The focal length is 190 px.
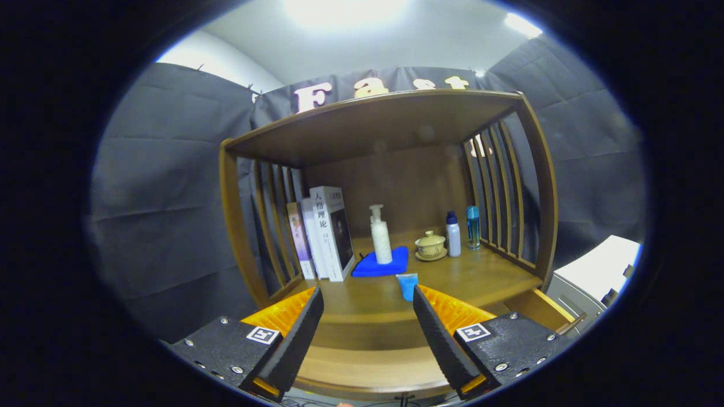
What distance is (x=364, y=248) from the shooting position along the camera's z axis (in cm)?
59.2

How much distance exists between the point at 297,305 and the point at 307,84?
1.44 metres

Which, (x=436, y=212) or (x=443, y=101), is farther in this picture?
(x=436, y=212)

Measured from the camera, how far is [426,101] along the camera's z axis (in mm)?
229

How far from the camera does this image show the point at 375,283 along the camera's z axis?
0.39 m

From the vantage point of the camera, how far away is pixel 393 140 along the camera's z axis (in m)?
0.43

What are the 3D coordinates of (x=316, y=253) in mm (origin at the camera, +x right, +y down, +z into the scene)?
(-111, 138, 439)

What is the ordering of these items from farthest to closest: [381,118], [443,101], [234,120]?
[234,120]
[381,118]
[443,101]

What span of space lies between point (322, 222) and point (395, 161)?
0.31 m

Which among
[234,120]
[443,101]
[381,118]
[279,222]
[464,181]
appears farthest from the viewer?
[234,120]

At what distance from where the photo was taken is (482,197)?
49.2cm

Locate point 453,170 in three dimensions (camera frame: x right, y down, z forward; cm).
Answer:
(28.6, -11.9, 54.2)

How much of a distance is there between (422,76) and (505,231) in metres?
1.21

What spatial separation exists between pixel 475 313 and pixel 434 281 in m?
0.30

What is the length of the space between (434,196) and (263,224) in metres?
0.48

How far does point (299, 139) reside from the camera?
32.6 centimetres

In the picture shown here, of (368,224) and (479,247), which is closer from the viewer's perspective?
(479,247)

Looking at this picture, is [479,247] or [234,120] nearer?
[479,247]

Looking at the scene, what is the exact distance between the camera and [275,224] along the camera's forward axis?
1.331 feet

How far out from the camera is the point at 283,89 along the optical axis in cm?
105.7

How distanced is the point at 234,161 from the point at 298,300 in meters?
0.31

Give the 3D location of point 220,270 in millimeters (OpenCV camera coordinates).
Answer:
(-674, 357, 660)

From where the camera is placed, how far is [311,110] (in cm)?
23.8
